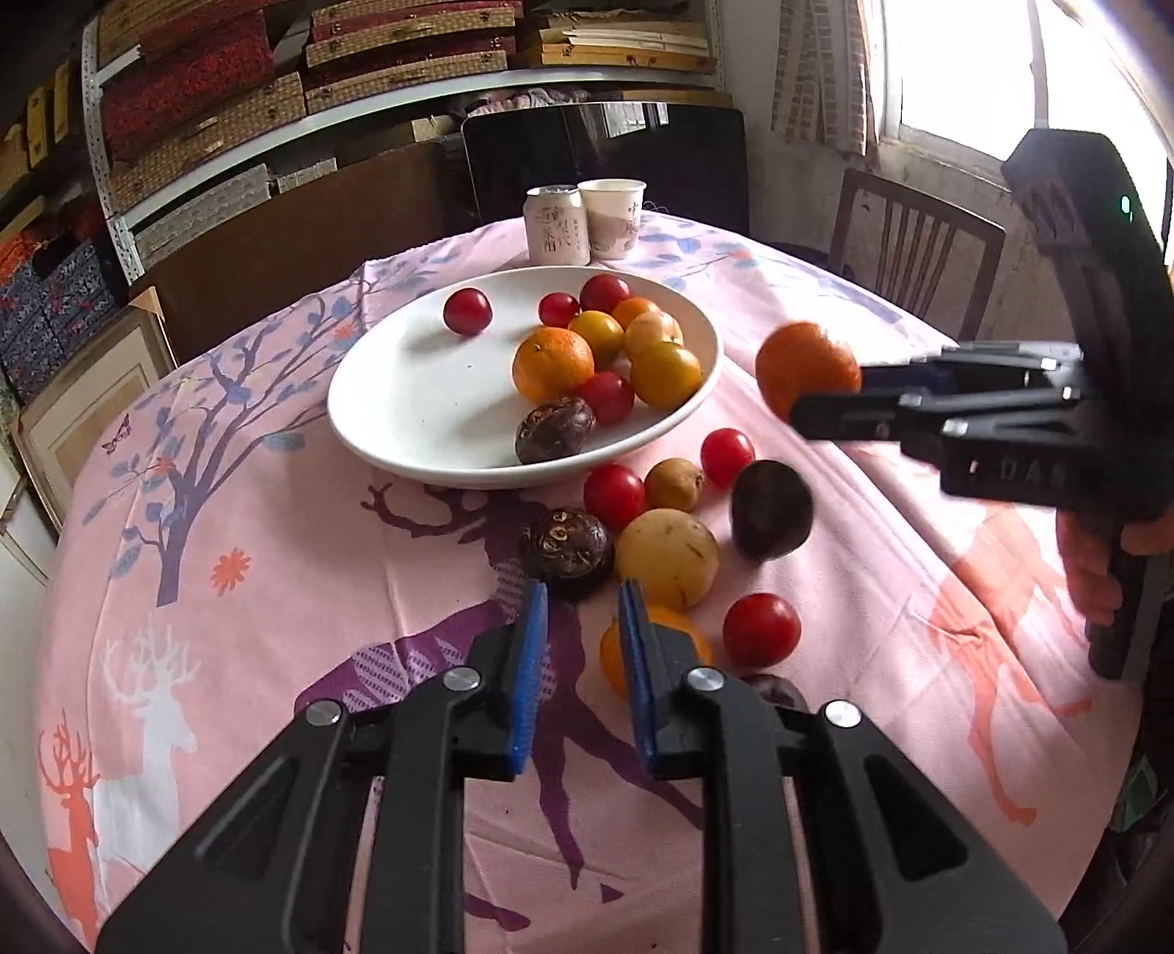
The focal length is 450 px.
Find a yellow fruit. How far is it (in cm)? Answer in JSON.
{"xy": [666, 558], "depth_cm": 16.9}
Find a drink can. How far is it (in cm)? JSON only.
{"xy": [556, 224], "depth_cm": 39.8}
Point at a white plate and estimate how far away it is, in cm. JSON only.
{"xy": [351, 412], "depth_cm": 25.4}
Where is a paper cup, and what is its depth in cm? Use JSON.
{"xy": [613, 218], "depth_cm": 41.6}
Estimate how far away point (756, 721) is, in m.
0.06
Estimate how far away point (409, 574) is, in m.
0.20
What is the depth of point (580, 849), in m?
0.12
